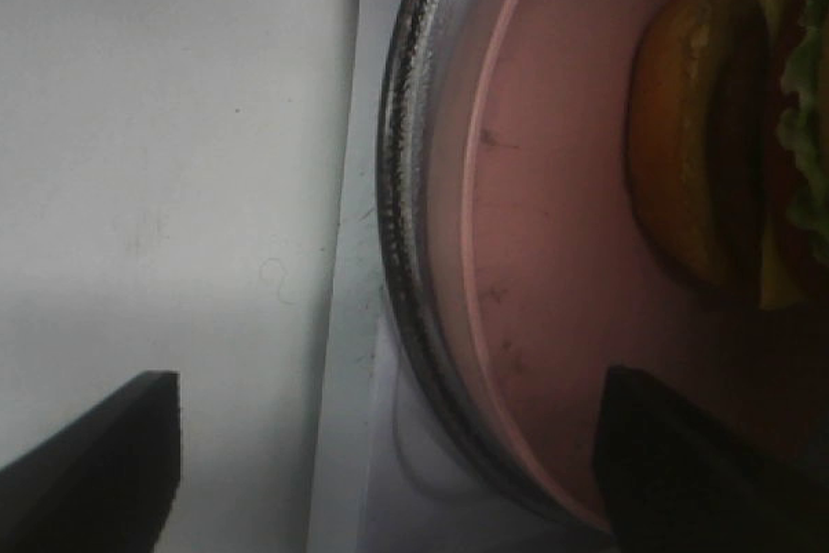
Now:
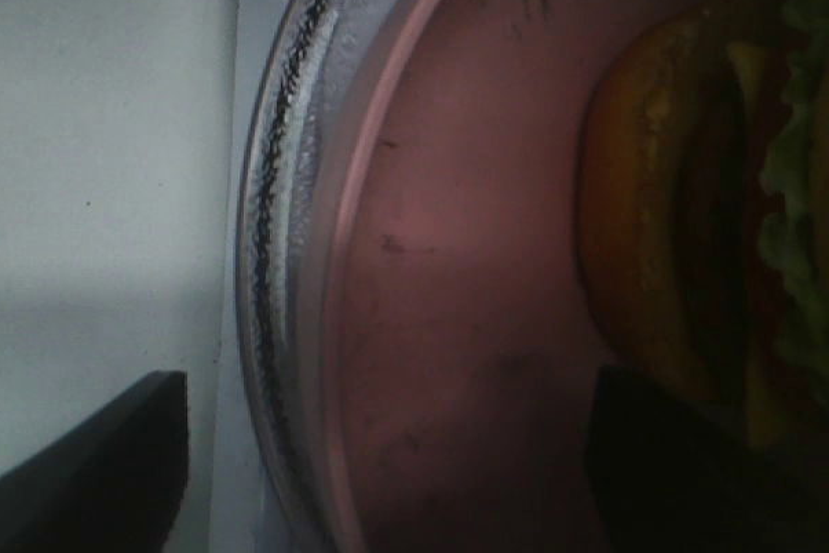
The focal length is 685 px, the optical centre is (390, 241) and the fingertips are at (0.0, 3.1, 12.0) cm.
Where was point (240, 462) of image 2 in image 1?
[360, 306]
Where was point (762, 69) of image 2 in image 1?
[787, 3]
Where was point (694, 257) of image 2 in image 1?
[726, 155]
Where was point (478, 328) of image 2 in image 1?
[548, 215]
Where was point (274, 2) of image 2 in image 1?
out of view
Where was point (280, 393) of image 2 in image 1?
[404, 248]
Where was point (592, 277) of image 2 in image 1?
[638, 179]
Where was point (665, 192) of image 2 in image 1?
[704, 105]
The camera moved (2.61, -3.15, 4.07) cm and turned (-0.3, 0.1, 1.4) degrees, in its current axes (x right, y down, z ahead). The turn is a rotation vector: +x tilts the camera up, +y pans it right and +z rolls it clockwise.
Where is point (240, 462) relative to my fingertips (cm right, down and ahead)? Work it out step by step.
Same point in image 1: (360, 306)
Lens distortion: small
Corrected for the turn = (360, 306) rotated by (0.3, -0.1, -1.4) degrees = (360, 303)
Shift in y = 303 - 462 = -159 px
Pixels from centre = 303 - 241 = 62 px
Depth = (focal length * move down - pixels from centre * move ahead) / shift = (685 * (-3.15) - 62 * 4.07) / (-159) = (-2157.75 - 252.34) / (-159) = -2410.09 / (-159) = 15.2 cm
Right of the camera = (x - centre x) * depth / focal length = (240 - 390) * 15.2 / 685 = -3.3 cm
Down from the camera = (y - centre y) * depth / focal length = (462 - 241) * 15.2 / 685 = 4.9 cm
Offset = (right, down, depth) - fingertips = (-3.3, 4.9, 15.2) - (0.0, 3.1, 12.0) = (-3.3, 1.8, 3.2) cm
Would closing now pinch that exact spot? no
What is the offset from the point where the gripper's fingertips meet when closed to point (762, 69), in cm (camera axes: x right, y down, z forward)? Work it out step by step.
Same point in image 1: (787, 3)
Lens distortion: small
Corrected for the turn = (787, 3) rotated by (0.3, -0.1, -1.4) degrees = (780, -10)
Shift in y = -10 - 69 = -79 px
Pixels from centre = -10 - 241 = -251 px
Depth = (focal length * move down - pixels from centre * move ahead) / shift = (685 * (-3.15) - (-251) * 4.07) / (-79) = (-2157.75 - (-1021.57)) / (-79) = -1136.18 / (-79) = 14.4 cm
Right of the camera = (x - centre x) * depth / focal length = (762 - 390) * 14.4 / 685 = 7.8 cm
Down from the camera = (y - centre y) * depth / focal length = (69 - 241) * 14.4 / 685 = -3.6 cm
Offset = (right, down, depth) - fingertips = (7.8, -3.6, 14.4) - (0.0, 3.1, 12.0) = (7.8, -6.7, 2.4) cm
Would closing now pinch that exact spot? no
